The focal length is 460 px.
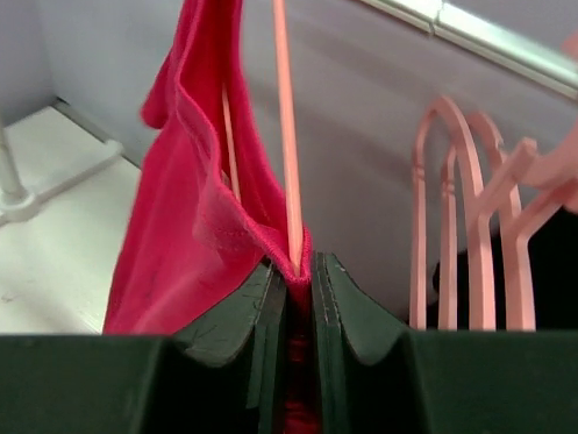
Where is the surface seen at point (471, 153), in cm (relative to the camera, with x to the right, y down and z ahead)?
(12.3, -4.3, 30.4)

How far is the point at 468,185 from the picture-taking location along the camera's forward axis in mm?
285

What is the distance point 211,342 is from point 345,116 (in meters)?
0.487

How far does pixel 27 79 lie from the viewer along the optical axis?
2.711ft

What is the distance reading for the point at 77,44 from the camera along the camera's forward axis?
763 millimetres

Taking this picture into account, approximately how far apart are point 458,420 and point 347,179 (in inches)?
22.32

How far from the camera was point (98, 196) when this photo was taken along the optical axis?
0.750 meters

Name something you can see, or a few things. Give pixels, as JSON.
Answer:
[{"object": "thin light-pink triangular hanger", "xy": [284, 94]}]

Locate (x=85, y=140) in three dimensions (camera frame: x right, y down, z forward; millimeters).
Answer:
(-365, -138, 822)

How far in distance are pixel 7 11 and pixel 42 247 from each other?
389 mm

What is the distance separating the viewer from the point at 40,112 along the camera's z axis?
2.766 feet

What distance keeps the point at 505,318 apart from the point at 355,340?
8.09 inches

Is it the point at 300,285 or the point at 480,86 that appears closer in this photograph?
the point at 300,285

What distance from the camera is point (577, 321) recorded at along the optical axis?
1.107 ft

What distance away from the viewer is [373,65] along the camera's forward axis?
476 mm

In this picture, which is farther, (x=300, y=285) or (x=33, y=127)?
(x=33, y=127)

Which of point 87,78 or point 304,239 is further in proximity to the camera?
point 87,78

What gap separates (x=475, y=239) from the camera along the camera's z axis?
25.8cm
